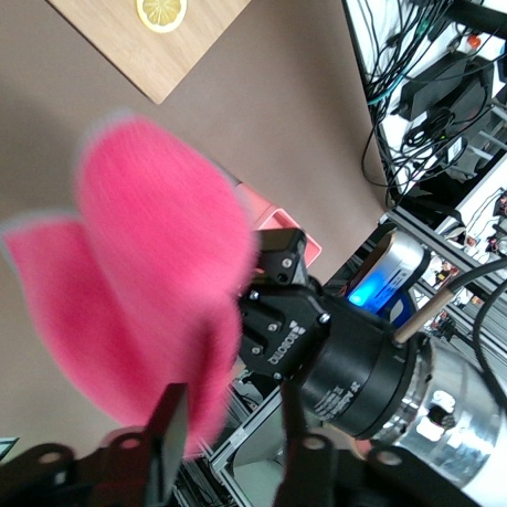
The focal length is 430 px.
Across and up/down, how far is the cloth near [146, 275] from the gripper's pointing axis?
left by 1.5 inches, up by 1.9 inches
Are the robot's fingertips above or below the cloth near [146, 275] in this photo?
below
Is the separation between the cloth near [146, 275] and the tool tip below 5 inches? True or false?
true
